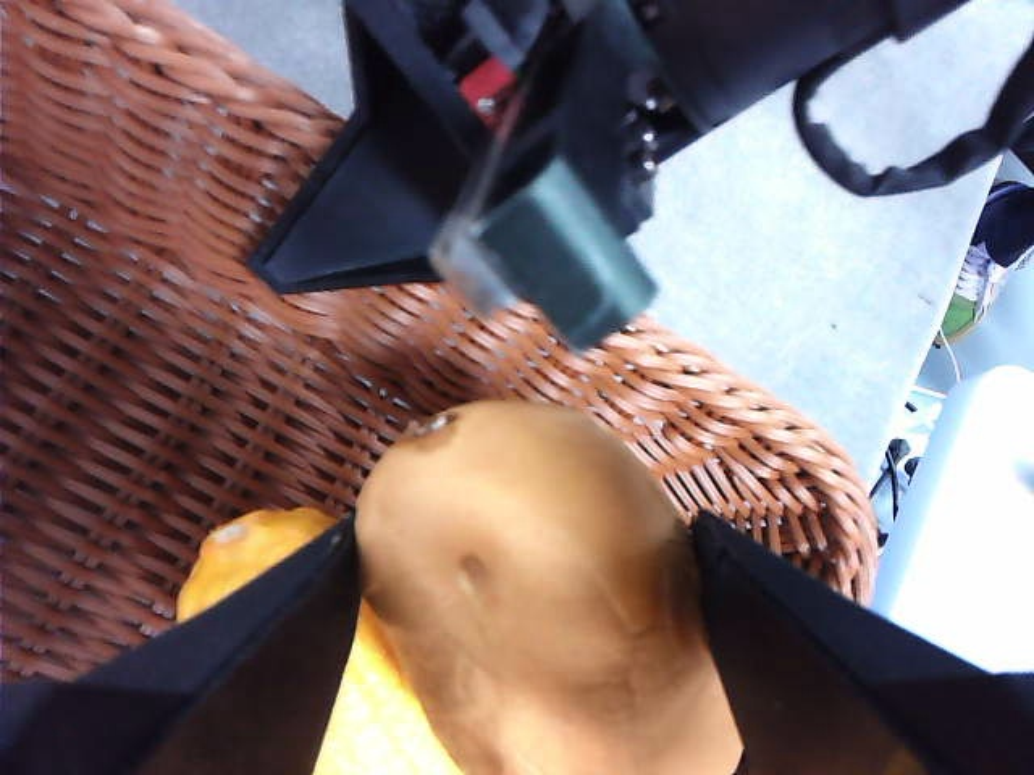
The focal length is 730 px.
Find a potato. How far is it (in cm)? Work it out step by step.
Pixel: (533, 590)
Edge pixels: (389, 641), (693, 565)
Size in pixels = √((693 - 389)² + (641 - 565)²) = 313 px
Actual size ≈ 5.3 cm
Distance from the camera = focal length · actual size / size in pixels = 730 · 5.3 / 313 = 12.4 cm
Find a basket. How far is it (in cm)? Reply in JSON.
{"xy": [181, 399], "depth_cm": 21.5}
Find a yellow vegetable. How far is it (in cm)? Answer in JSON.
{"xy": [378, 733], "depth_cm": 13.3}
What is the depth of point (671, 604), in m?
0.119
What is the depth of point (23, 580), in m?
0.193
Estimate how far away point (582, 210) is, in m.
0.107
